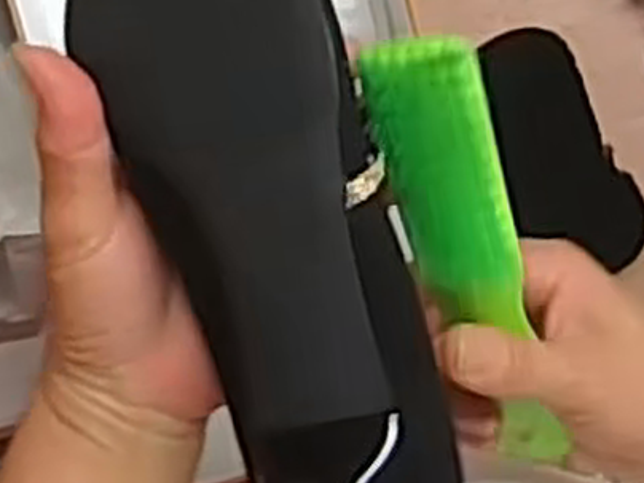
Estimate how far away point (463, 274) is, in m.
0.392
